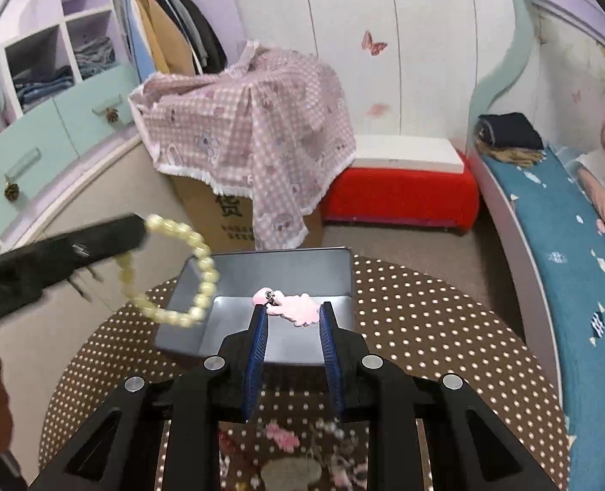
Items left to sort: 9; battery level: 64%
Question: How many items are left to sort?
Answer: There are 9 items left to sort.

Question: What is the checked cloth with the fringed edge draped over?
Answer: A cardboard box

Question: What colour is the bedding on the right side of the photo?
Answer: Teal blue

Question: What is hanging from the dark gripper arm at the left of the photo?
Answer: A beaded bracelet

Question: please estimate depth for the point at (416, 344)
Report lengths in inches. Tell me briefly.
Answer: Looks like 7.8 inches.

